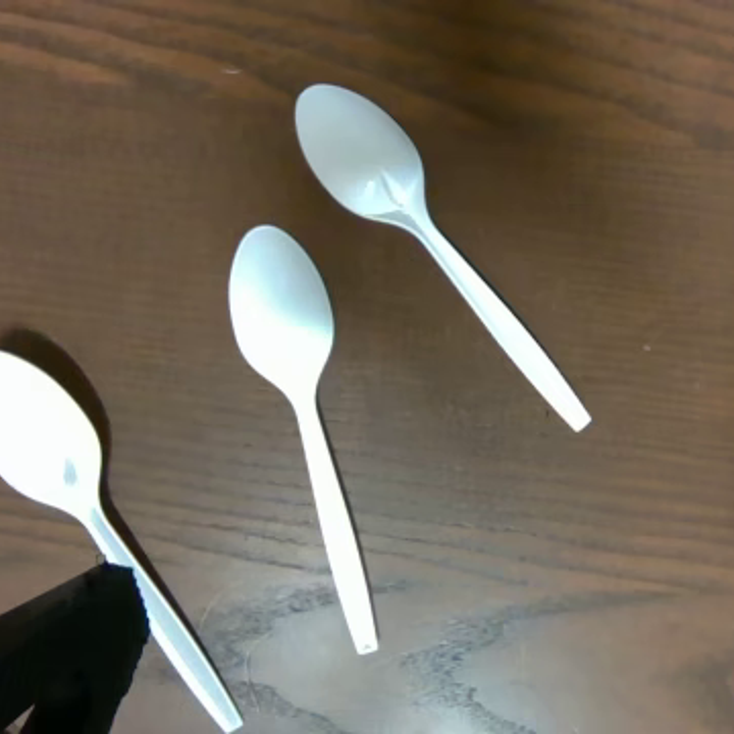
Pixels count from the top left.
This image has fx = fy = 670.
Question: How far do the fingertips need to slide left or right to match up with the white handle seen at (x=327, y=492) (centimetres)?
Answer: 4.4 left

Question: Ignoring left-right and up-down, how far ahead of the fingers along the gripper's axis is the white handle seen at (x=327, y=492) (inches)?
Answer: 5.4

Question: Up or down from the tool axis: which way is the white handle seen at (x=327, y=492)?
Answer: down

